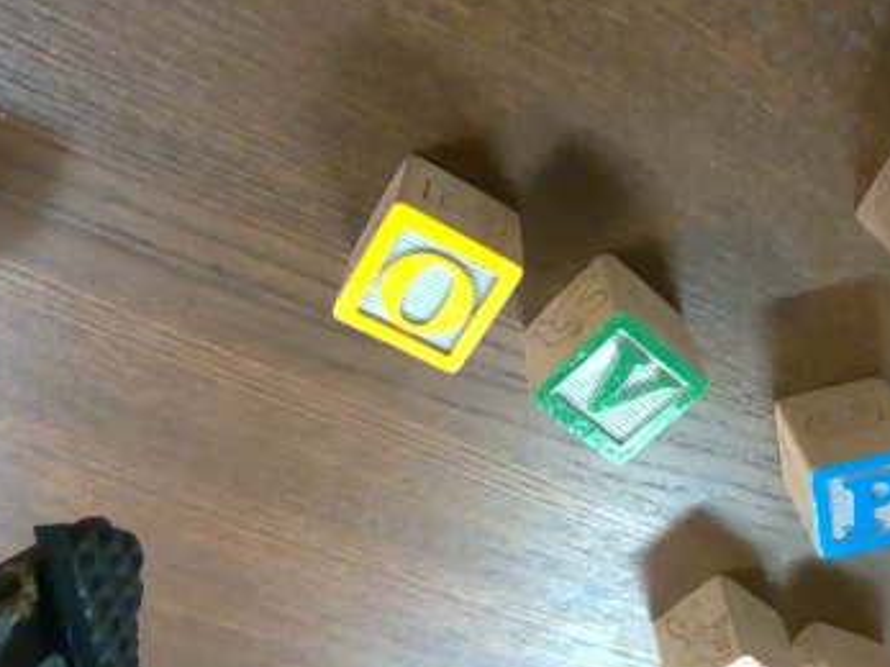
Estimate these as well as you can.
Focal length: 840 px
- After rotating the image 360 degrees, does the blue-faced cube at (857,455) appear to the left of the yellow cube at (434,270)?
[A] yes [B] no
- [B]
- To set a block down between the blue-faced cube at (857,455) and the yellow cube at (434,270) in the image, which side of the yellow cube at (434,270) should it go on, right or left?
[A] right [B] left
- [A]
